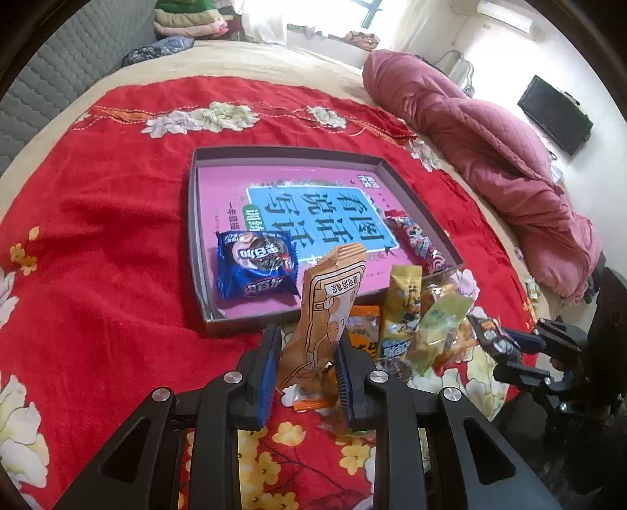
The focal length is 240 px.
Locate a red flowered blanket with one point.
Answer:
(98, 255)

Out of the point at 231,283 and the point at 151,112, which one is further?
the point at 151,112

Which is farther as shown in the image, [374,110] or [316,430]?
[374,110]

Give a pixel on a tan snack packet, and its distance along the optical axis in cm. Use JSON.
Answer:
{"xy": [327, 314], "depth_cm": 8.6}

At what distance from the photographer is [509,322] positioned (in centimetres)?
29.1

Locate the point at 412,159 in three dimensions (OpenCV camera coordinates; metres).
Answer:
(0.241, -0.253, 0.483)

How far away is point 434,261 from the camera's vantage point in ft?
0.844

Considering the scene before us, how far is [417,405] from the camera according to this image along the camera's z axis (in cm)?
6.3

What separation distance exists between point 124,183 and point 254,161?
0.564ft

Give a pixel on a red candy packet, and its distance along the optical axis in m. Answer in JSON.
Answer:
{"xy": [415, 241], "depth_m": 0.279}

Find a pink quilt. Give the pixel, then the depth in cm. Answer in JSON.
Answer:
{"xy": [490, 157], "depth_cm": 54.5}

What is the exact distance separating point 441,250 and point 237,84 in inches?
22.44

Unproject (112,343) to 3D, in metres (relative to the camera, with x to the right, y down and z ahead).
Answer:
(-0.141, 0.054, 0.125)

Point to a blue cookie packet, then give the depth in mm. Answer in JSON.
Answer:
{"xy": [255, 269], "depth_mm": 183}

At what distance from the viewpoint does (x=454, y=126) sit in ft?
1.917

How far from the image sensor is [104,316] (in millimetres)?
131

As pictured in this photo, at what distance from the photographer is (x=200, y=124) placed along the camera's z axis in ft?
1.063

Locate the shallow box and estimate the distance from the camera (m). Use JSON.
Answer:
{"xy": [235, 324], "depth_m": 0.156}

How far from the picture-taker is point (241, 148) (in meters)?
0.277

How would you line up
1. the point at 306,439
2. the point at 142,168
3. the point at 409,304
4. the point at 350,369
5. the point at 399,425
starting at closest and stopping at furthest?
the point at 399,425 → the point at 350,369 → the point at 306,439 → the point at 409,304 → the point at 142,168

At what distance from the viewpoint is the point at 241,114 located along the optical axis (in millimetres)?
366

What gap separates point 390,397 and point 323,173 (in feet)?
1.065

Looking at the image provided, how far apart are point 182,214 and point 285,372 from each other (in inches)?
7.47
